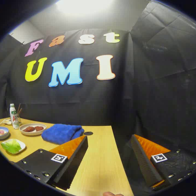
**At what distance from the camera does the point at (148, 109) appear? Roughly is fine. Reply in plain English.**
The range from the camera to the point at (148, 109) is 58 cm.

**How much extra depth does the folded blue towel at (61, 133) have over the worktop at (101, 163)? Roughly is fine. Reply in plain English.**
Relative to the camera, the folded blue towel at (61, 133) is deeper than the worktop at (101, 163) by 14 cm.

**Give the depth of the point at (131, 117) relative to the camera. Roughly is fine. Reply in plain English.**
The point at (131, 117) has a depth from the camera of 75 cm.

